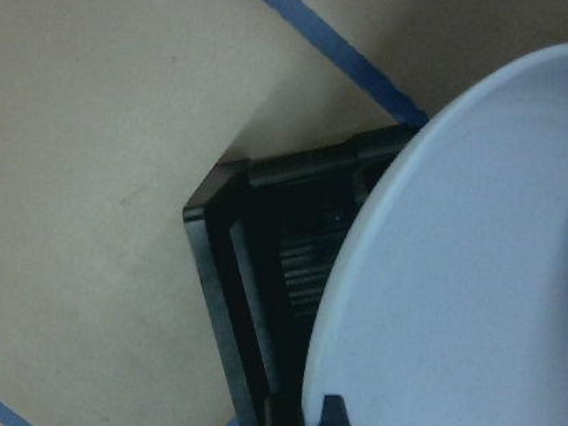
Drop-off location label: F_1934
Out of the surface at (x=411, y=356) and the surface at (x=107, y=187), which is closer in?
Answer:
The surface at (x=411, y=356)
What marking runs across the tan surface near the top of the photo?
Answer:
A straight blue stripe that looks like tape runs diagonally across it.
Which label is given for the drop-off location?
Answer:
F_1934
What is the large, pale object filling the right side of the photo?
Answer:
A round plate or bowl
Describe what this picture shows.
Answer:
A large pale round object, like a plate or bowl, partly covers a black plastic container on a tan surface marked with blue stripes.
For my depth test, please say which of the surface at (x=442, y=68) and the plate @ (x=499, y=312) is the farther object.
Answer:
The surface at (x=442, y=68)
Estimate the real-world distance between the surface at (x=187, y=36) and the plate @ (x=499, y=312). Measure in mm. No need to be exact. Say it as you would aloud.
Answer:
One hundred fifty-five millimetres
